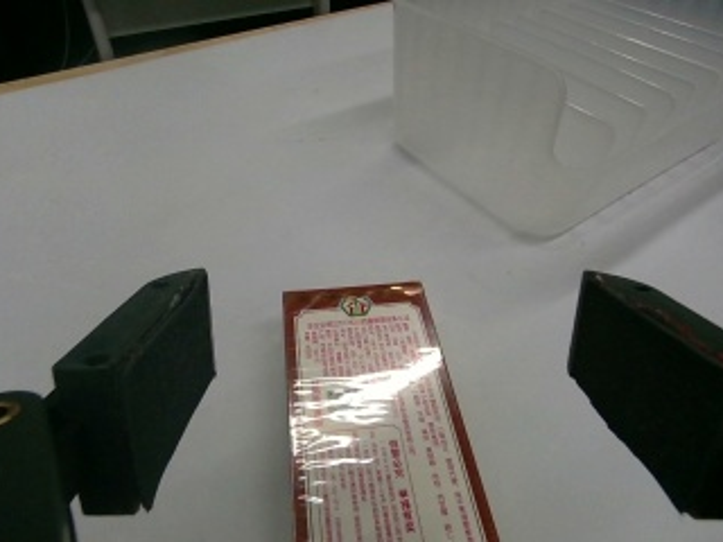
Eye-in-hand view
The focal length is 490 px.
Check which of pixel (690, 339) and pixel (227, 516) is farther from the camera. pixel (227, 516)
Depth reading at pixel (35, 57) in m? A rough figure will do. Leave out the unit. 1.55
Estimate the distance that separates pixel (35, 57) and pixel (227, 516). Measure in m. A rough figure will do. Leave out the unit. 1.89
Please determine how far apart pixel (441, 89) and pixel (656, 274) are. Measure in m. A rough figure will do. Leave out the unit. 0.15
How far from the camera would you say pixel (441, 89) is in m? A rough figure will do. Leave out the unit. 0.26
